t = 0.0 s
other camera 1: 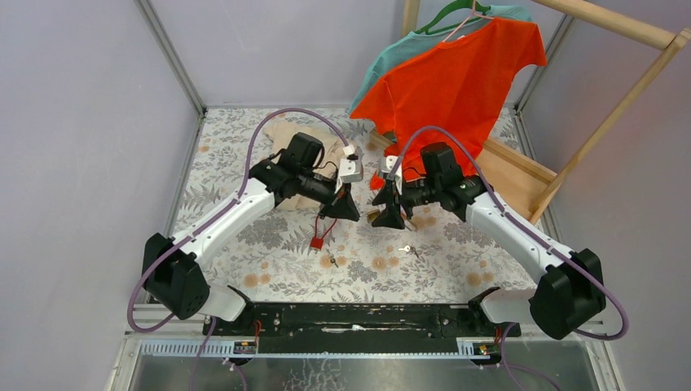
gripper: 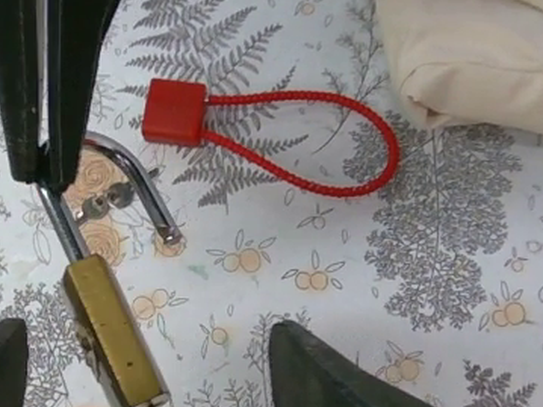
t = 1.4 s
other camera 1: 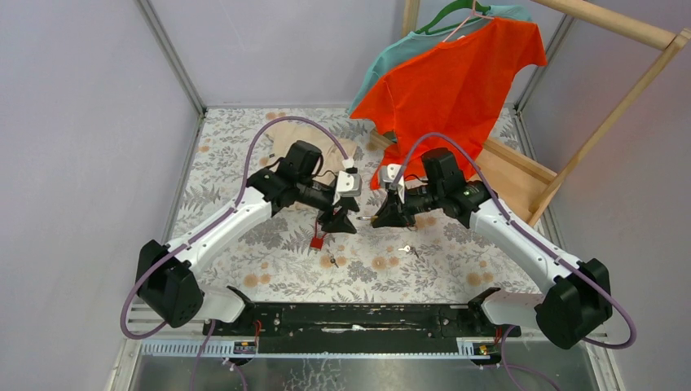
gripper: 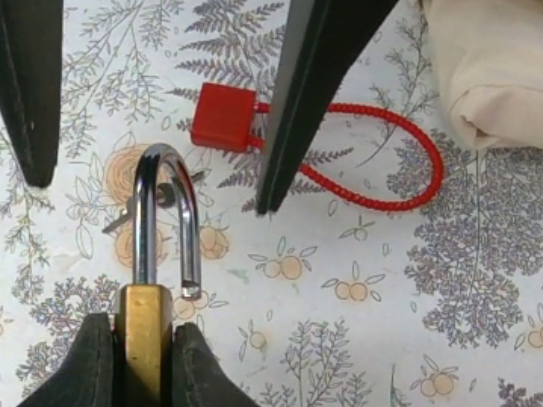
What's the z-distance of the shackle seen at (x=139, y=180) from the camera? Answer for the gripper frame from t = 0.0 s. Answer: 0.355 metres
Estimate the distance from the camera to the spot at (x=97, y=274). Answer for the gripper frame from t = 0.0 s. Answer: 0.126 metres
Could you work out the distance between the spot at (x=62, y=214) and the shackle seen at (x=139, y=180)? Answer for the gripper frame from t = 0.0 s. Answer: 0.222 metres
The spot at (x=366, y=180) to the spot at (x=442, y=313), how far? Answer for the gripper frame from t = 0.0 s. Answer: 0.079 metres
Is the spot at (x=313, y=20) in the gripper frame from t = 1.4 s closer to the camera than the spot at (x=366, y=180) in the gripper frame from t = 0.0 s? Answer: yes
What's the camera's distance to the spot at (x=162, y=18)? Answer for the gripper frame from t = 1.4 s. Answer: 0.405 metres
